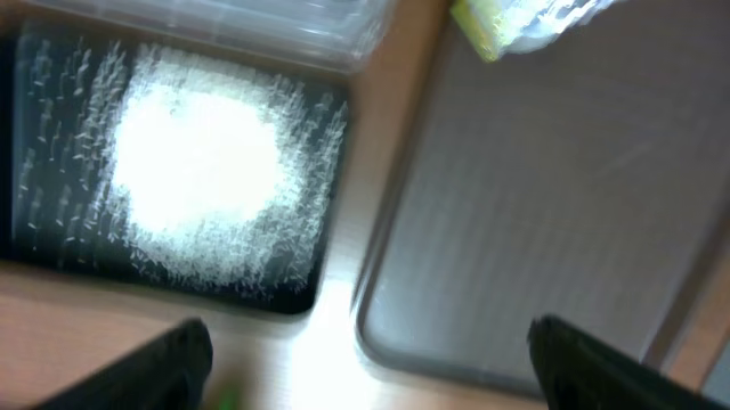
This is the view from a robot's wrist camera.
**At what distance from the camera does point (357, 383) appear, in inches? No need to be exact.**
around 14in

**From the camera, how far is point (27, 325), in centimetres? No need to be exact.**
around 32cm

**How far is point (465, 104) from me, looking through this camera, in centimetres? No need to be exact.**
around 30cm

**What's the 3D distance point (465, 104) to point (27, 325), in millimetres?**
around 424mm

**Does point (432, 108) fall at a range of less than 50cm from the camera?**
yes

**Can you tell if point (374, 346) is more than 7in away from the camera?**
yes

